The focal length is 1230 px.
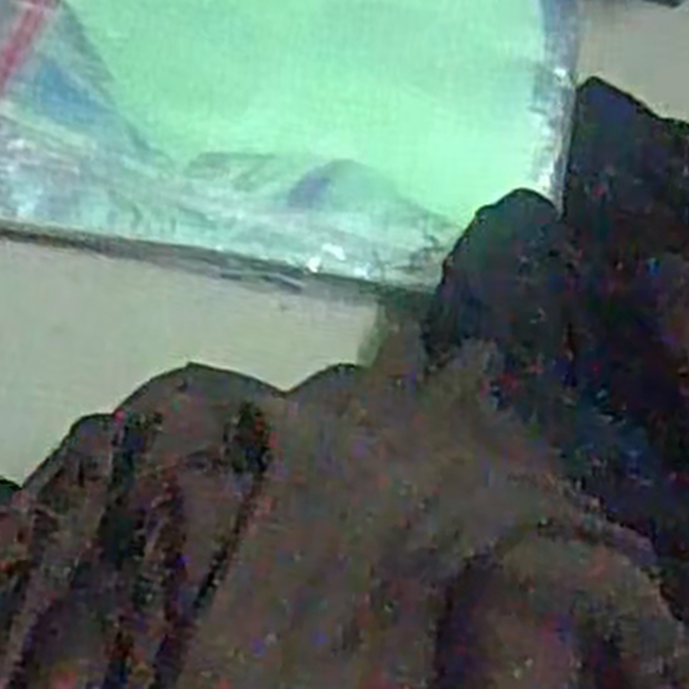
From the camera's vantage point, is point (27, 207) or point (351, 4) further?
point (351, 4)

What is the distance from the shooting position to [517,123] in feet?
1.927

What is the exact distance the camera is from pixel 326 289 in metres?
0.556

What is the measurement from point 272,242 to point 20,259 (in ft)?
0.381

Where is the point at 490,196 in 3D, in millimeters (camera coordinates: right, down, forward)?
(67, -68, 569)

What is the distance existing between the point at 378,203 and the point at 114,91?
0.135m

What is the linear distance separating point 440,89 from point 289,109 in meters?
0.074

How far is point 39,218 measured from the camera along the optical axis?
552mm

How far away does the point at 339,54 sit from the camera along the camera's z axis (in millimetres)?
595

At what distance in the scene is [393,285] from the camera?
554mm

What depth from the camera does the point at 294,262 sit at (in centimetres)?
55.6

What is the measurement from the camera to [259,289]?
1.840ft

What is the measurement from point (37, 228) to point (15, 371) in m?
0.067

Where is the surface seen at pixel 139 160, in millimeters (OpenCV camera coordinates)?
(-94, -85, 559)

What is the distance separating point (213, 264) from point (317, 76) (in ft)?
0.355

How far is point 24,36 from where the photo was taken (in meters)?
0.579

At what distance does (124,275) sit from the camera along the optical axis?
0.560 meters

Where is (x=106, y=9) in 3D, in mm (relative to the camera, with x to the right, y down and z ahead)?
(-117, -165, 592)

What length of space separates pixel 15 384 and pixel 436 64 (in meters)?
0.253
